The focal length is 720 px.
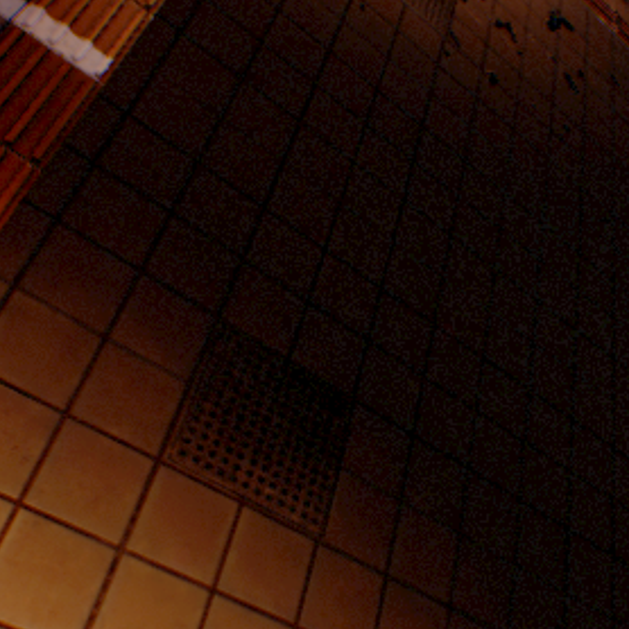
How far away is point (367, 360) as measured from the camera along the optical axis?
2802 millimetres

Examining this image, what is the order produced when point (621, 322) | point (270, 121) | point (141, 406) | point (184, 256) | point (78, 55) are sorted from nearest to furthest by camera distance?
point (141, 406) → point (184, 256) → point (78, 55) → point (270, 121) → point (621, 322)

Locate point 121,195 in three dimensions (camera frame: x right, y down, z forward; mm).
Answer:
(-647, -377, 2547)

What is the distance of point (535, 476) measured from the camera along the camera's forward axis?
3014mm

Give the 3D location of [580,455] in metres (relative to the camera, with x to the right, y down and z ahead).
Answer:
(1.23, 0.66, 3.26)

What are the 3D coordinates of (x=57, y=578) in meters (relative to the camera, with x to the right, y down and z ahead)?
(-0.66, 0.68, 1.79)

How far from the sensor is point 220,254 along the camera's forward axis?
2.66m

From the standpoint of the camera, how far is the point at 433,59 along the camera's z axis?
4.25 meters

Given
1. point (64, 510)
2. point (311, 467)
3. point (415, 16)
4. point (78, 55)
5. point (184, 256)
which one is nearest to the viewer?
point (64, 510)

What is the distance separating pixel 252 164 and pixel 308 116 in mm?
500

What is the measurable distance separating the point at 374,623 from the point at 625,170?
394 centimetres

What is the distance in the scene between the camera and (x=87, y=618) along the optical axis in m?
1.77

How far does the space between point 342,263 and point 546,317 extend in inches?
49.5

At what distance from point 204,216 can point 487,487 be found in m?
1.51

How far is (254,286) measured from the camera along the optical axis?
8.77 feet

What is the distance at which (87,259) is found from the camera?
2.34 meters

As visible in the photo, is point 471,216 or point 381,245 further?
point 471,216

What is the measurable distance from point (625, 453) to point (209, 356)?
2234 mm

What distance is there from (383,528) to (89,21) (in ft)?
6.96

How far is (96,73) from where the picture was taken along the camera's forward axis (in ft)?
9.02

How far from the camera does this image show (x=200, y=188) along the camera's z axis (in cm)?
277

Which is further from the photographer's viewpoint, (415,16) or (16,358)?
(415,16)
